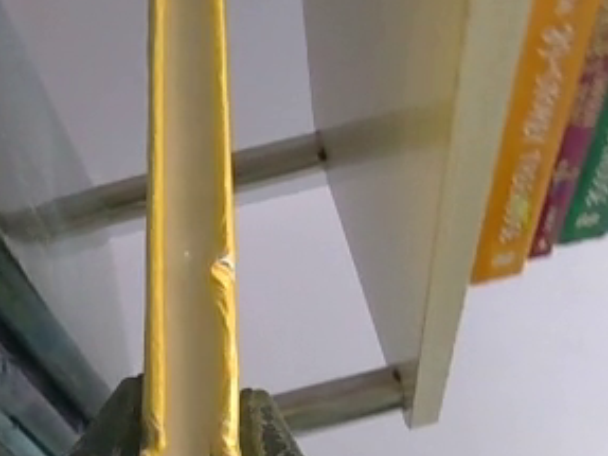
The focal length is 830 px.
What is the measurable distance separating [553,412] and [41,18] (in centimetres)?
62.9

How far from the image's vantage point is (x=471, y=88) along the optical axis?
0.693 ft

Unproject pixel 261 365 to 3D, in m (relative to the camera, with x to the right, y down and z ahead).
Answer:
(-0.046, 0.150, 0.891)

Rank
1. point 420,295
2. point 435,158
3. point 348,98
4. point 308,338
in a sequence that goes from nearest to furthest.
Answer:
point 435,158
point 420,295
point 348,98
point 308,338

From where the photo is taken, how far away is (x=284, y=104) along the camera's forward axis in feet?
2.796

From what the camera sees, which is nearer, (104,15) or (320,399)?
(320,399)

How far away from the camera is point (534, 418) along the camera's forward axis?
0.868 meters

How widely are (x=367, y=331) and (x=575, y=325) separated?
223 millimetres

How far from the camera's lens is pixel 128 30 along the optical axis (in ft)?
2.365

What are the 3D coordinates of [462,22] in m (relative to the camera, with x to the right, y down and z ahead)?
(0.035, -0.046, 0.194)

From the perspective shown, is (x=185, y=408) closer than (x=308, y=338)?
Yes

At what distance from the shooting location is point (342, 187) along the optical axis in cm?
47.2

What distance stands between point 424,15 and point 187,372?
0.468 ft

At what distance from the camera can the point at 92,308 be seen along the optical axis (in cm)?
35.9

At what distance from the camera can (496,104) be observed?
0.220m

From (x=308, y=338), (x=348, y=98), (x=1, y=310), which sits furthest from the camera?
(x=308, y=338)

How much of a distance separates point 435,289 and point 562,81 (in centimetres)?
9.5

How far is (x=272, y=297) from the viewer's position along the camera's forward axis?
0.927 metres

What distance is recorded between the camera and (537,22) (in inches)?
8.16

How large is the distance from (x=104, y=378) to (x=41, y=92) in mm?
137

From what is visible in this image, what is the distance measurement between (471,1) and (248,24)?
577 millimetres

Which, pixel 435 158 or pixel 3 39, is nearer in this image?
pixel 435 158

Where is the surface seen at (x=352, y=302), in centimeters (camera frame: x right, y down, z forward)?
(5.3, 8.3, 92.5)
